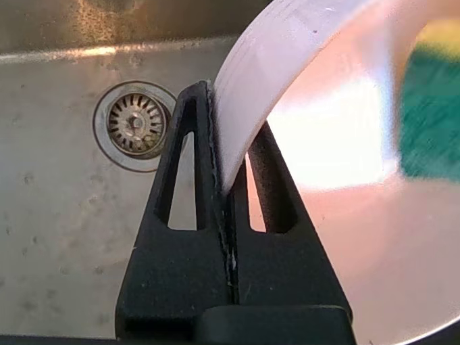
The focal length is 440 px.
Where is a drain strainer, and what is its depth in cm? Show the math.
Position in the image: (132, 110)
Edges: (118, 165), (141, 82)
Apparent size = sqrt((141 - 118)^2 + (165 - 82)^2) = 86 px
Physical size ≈ 11.0 cm
Depth = focal length * physical size / apparent size = 440 * 11.0 / 86 = 56.3 cm
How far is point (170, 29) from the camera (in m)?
0.552
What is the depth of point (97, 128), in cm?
52.7
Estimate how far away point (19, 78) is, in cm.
51.7
